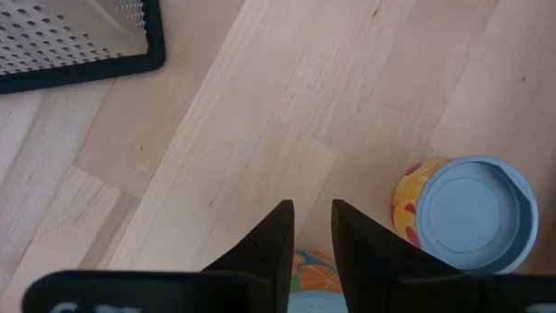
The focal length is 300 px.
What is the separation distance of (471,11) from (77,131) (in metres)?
0.254

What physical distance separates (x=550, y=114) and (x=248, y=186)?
7.67 inches

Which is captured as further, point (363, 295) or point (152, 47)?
point (152, 47)

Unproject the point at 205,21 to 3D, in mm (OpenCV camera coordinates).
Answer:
(-44, -82, 180)

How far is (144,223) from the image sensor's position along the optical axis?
17.9 centimetres

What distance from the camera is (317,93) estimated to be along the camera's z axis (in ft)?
0.591

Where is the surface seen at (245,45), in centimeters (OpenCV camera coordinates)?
(-2.0, -6.7, 18.0)

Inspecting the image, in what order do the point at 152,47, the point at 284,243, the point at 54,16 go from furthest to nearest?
the point at 152,47 > the point at 54,16 > the point at 284,243

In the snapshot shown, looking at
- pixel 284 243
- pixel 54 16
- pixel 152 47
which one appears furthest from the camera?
pixel 152 47

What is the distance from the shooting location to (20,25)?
0.124 metres

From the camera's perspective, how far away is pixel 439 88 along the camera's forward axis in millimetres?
181

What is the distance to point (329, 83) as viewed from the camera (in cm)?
18.0

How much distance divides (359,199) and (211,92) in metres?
0.112

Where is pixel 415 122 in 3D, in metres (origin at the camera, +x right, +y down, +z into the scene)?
(0.085, -0.021, 0.181)

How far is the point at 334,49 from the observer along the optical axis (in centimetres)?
18.1

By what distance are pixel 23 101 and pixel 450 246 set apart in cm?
26.1

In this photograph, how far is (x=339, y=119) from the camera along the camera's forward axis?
18.0 centimetres

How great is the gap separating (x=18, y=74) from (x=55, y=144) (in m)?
0.044

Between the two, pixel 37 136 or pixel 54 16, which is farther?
pixel 37 136

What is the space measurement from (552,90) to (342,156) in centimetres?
14.1

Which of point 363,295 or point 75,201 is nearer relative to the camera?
point 363,295

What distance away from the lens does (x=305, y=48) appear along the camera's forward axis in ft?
0.592

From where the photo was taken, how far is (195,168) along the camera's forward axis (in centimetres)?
17.9
